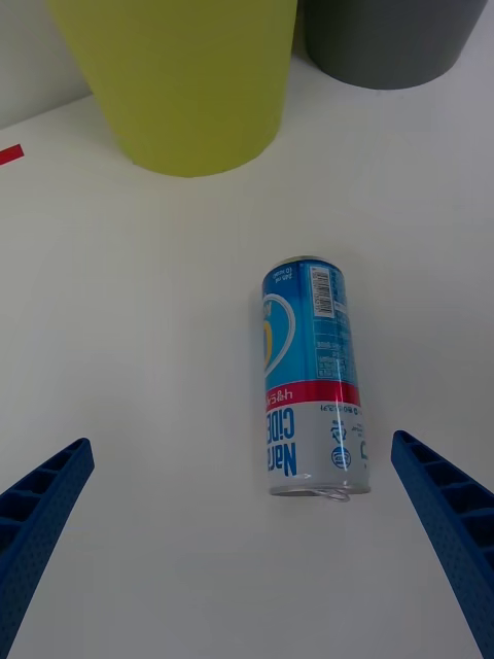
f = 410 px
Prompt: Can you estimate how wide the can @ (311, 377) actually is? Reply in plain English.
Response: Best guess: 5.0 centimeters.

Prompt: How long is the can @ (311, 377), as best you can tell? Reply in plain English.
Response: 13.2 centimeters or so.

